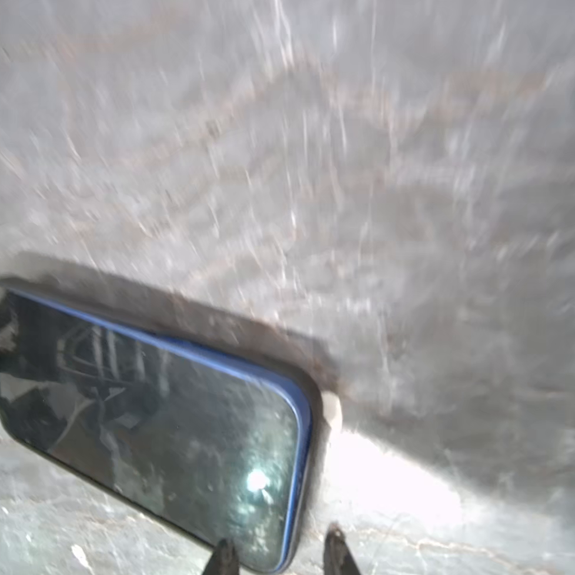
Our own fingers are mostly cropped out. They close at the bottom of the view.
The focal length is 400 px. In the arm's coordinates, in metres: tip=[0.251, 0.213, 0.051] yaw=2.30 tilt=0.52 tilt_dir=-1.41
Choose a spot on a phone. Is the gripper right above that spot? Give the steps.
Phone: at (183, 424)
Where the gripper would land: (329, 473)
Gap right in the image ≈ -0.047 m
Gap up in the image ≈ 0.014 m
Image right, in the arm's axes = (cos(yaw), sin(yaw)) = (cos(2.30), sin(2.30)) = (-0.666, 0.746)
Image up, in the arm's axes = (-sin(yaw), cos(yaw)) = (-0.746, -0.666)
Move = gap right × image right + gap up × image up = -0.047 × (-0.666, 0.746) + 0.014 × (-0.746, -0.666) = (0.021, -0.044) m
Target = tip + move = (0.251, 0.213) + (0.021, -0.044) = (0.272, 0.169) m
Length of the move = √(0.021² + (-0.044)²) = 0.049 m
Lined up (within 0.02 m)? 0.049 ≥ 0.02, so no
